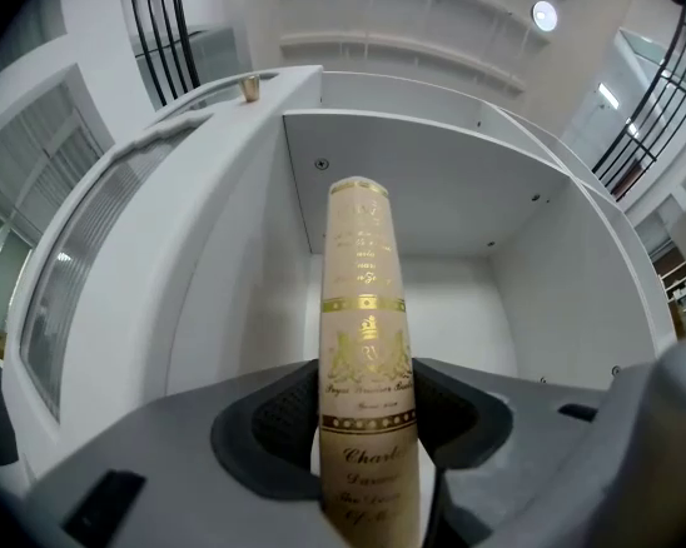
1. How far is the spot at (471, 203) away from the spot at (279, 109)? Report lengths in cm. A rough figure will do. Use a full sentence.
Going straight from the spot at (471, 203) to the spot at (279, 109) covers 26 centimeters.
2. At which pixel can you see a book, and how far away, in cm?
(363, 329), 8 centimeters
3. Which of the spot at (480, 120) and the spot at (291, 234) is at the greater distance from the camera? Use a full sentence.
Of the spot at (480, 120) and the spot at (291, 234), the camera is farther from the spot at (480, 120).
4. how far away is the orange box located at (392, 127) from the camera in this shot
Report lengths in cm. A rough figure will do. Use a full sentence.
This image doesn't seem to have an orange box in it.
